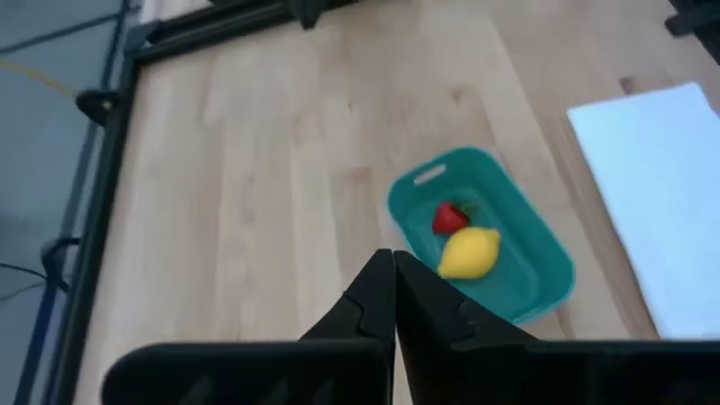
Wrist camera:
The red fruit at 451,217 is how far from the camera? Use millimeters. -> roughly 333 millimeters
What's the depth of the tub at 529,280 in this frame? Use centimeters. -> roughly 32.1 centimeters
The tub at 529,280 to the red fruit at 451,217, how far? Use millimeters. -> roughly 87 millimeters
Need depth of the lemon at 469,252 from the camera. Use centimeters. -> roughly 30.8 centimeters
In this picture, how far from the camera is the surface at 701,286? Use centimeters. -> roughly 27.9 centimeters
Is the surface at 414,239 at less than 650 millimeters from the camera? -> yes
